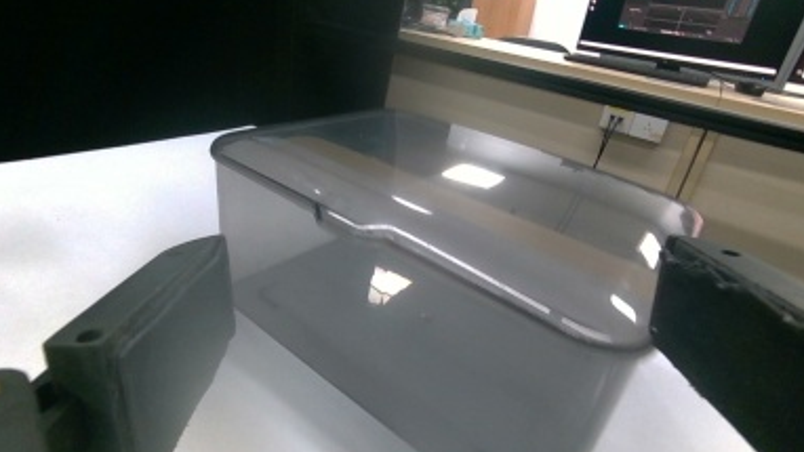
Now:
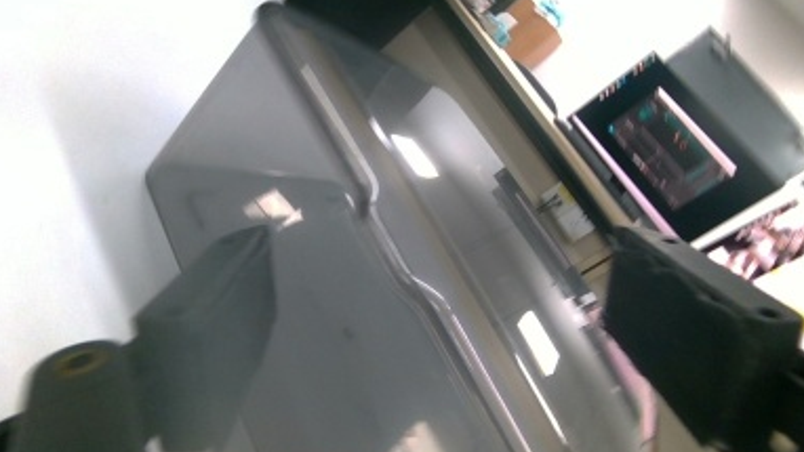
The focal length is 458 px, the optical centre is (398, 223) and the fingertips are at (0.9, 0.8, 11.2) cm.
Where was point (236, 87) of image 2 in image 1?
[235, 203]
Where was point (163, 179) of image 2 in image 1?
[237, 292]
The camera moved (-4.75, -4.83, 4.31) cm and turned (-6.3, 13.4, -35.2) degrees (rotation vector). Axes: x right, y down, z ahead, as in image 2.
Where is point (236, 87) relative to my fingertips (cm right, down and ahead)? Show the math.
Match in image 1: (235, 203)
Lens distortion: small
Without the rotation = (235, 203) rotated by (6.3, -13.4, 35.2) degrees = (168, 12)
Shift in y = 12 − 87 = -75 px
Pixels from centre = 12 − 223 = -211 px
Depth = (focal length × move down − pixels from centre × move ahead) / shift = (458 × (-4.83) − (-211) × 4.31) / (-75) = (-2212.14 − (-909.41)) / (-75) = -1302.73 / (-75) = 17.4 cm
Right of the camera = (x − centre x) × depth / focal length = (236 − 398) × 17.4 / 458 = -6.2 cm
Down from the camera = (y − centre y) × depth / focal length = (87 − 223) × 17.4 / 458 = -5.2 cm
Offset = (right, down, depth) − fingertips = (-6.2, -5.2, 17.4) − (0.9, 0.8, 11.2) = (-7.1, -6.0, 6.2) cm
Would closing now pinch that exact spot? no
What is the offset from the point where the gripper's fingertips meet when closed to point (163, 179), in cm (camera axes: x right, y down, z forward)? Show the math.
Match in image 1: (237, 292)
Lens distortion: small
Without the rotation = (237, 292) rotated by (6.3, -13.4, 35.2) degrees = (113, 96)
Shift in y = 96 − 179 = -83 px
Pixels from centre = 96 − 223 = -127 px
Depth = (focal length × move down − pixels from centre × move ahead) / shift = (458 × (-4.83) − (-127) × 4.31) / (-83) = (-2212.14 − (-547.37)) / (-83) = -1664.77 / (-83) = 20.1 cm
Right of the camera = (x − centre x) × depth / focal length = (163 − 398) × 20.1 / 458 = -10.3 cm
Down from the camera = (y − centre y) × depth / focal length = (179 − 223) × 20.1 / 458 = -1.9 cm
Offset = (right, down, depth) − fingertips = (-10.3, -1.9, 20.1) − (0.9, 0.8, 11.2) = (-11.2, -2.7, 8.9) cm
Would closing now pinch that exact spot? no
